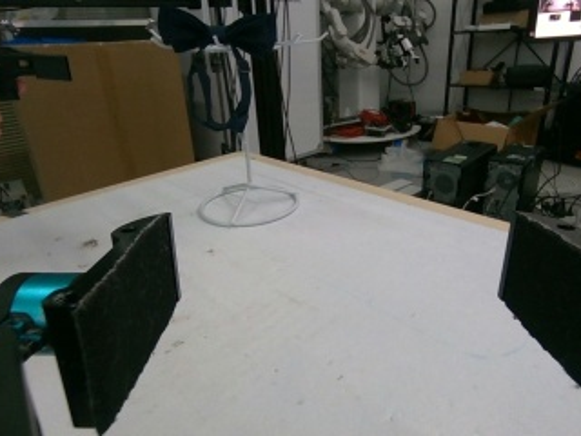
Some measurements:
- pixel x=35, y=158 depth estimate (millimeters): 1811
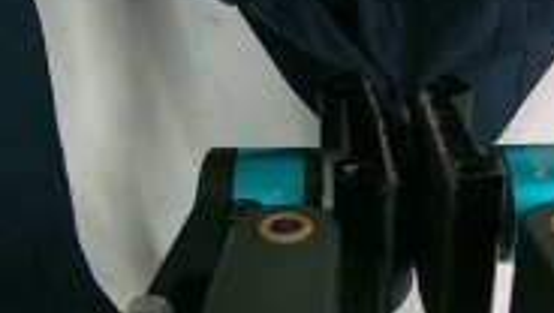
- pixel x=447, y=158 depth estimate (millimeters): 79
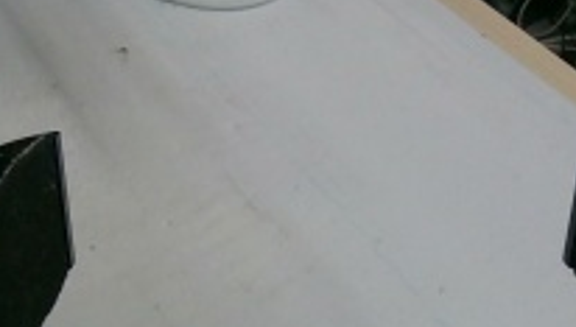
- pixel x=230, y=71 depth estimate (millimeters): 375
